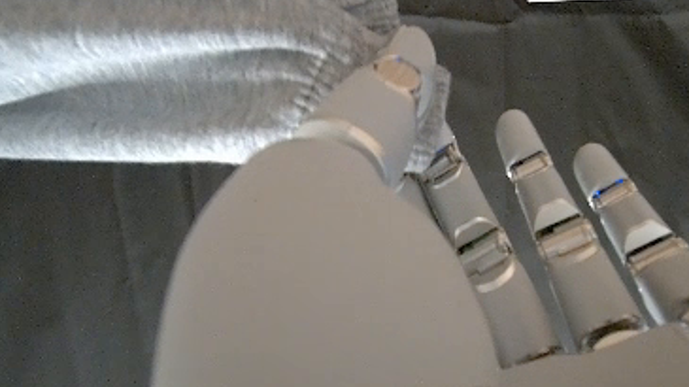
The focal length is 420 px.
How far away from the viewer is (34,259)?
565 mm

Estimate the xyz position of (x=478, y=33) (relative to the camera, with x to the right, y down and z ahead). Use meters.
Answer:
(0.172, -0.183, 0.536)

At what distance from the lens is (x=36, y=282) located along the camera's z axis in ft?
1.85

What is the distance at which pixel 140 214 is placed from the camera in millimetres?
556

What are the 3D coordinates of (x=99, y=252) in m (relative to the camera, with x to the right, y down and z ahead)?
(-0.288, 0.070, 0.559)

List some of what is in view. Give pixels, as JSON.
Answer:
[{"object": "grey cloth", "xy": [59, 40]}]

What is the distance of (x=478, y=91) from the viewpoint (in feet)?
1.75

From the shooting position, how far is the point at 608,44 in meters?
0.52

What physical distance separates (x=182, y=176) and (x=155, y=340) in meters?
0.19

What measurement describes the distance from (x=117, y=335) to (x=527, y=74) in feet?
1.96

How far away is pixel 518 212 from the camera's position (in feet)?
1.71

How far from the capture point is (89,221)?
56.0 centimetres

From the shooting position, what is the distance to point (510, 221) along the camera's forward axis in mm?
522

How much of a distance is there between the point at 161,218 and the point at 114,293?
0.10m

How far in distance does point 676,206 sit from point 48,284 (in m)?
0.81
